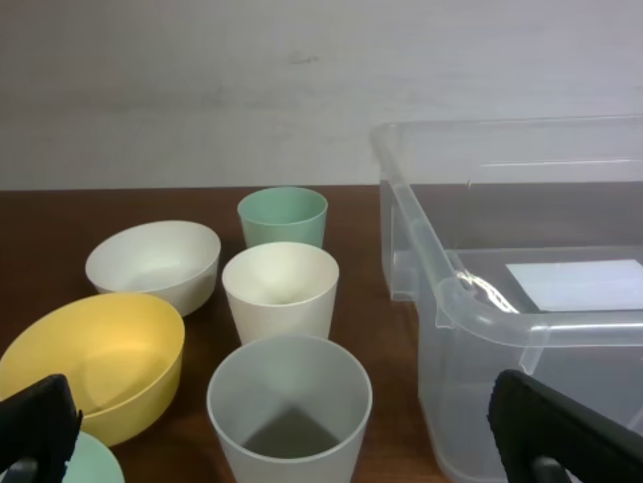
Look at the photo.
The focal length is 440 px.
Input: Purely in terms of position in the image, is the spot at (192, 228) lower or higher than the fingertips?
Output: In the image, the spot at (192, 228) appears higher than the fingertips.
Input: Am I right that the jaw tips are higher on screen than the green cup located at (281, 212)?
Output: No.
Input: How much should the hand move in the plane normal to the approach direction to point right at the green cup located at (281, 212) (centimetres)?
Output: To center the green cup located at (281, 212) on the tool axis, the gripper moves 0.7 cm left and 8.3 cm down.
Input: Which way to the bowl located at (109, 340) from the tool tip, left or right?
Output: Left for the bowl located at (109, 340).
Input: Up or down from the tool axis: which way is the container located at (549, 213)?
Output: To aim directly at the container located at (549, 213), the end effector must shift, in its own frame, down.
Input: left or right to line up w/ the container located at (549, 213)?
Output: The container located at (549, 213)? right.
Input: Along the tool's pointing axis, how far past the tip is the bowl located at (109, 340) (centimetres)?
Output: The bowl located at (109, 340) is 20.3 cm ahead.
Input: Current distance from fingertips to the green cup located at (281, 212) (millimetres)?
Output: 321 mm from the fingertips.
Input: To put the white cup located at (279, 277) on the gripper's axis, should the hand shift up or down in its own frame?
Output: For pointing at the white cup located at (279, 277), the required vertical shift in the gripper frame is down.
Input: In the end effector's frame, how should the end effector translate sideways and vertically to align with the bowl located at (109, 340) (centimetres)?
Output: To line the gripper up with the bowl located at (109, 340) in its own frame, it should move 14.2 cm left and 14.8 cm down.
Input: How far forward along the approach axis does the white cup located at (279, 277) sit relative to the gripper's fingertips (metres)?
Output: The white cup located at (279, 277) is 0.215 m ahead.
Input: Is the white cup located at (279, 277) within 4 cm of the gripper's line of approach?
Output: no
